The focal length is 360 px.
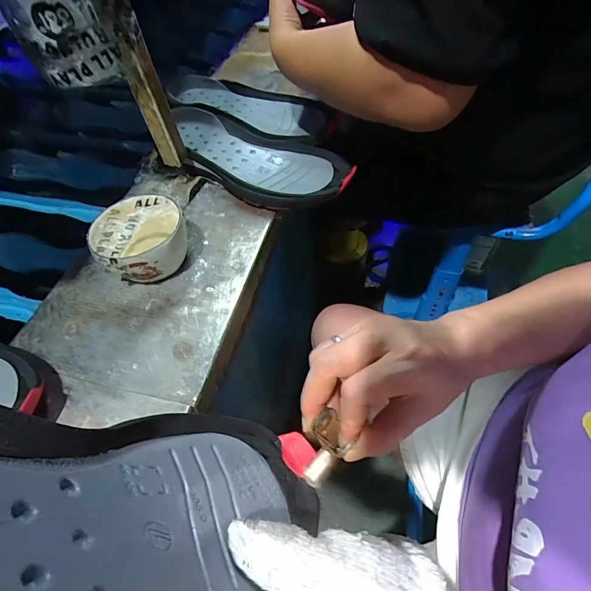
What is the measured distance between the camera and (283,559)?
0.16 metres

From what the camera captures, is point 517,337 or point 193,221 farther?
point 193,221

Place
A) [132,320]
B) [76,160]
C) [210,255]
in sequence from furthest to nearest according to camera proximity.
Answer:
[76,160] → [210,255] → [132,320]

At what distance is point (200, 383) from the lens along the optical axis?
362 millimetres

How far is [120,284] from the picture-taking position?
17.75 inches

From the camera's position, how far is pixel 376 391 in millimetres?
204

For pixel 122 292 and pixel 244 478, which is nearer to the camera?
pixel 244 478

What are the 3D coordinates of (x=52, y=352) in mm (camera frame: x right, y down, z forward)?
(-270, 64, 405)

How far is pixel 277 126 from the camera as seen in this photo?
0.59 meters

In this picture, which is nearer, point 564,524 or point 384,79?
point 564,524

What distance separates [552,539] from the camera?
0.671 ft

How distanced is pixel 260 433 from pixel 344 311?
364mm

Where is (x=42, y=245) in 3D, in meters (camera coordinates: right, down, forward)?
(-0.421, -0.084, 0.605)

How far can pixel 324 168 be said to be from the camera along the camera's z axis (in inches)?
19.85

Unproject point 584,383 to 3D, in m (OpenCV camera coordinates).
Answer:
(0.185, 0.057, 0.233)

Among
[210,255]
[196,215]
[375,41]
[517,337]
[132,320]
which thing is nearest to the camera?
[517,337]

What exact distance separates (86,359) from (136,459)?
0.26m

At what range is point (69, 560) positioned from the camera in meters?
0.12

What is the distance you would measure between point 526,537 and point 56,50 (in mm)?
568

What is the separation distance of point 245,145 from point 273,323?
0.35 meters

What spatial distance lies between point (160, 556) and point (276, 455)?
0.12 metres

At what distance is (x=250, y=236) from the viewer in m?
0.48

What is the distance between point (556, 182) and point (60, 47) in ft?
2.08
